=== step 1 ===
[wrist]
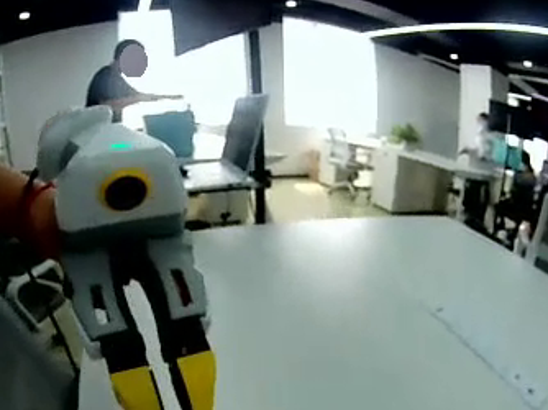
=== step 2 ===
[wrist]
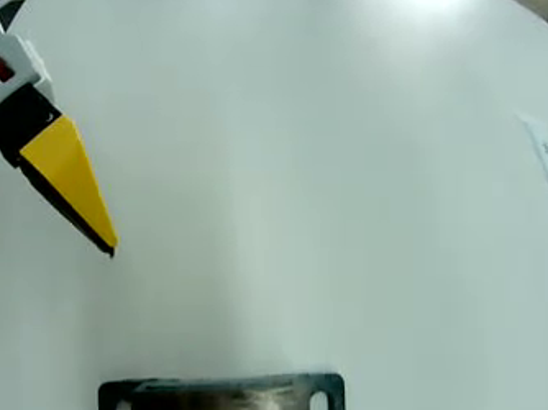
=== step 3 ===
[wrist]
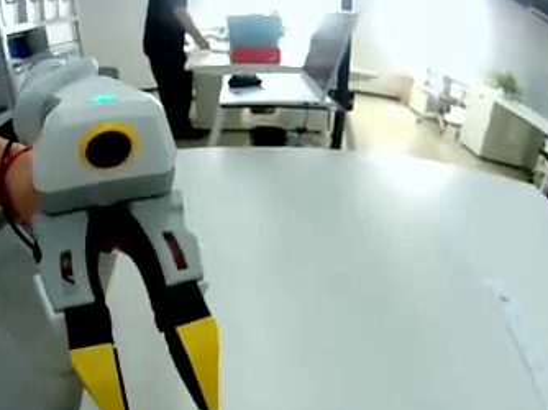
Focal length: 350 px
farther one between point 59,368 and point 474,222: point 474,222
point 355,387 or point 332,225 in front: point 355,387
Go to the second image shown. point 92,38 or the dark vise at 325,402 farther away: point 92,38
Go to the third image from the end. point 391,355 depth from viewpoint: 44.8 cm
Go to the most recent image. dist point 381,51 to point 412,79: 54.9 cm
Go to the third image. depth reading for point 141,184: 18.3 cm
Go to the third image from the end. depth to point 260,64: 103.4 cm
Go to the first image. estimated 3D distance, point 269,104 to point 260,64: 363.0 cm
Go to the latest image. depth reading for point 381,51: 404.4 cm
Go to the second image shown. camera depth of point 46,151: 9.4 cm
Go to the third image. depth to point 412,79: 421.9 cm
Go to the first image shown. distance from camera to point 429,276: 71.0 cm
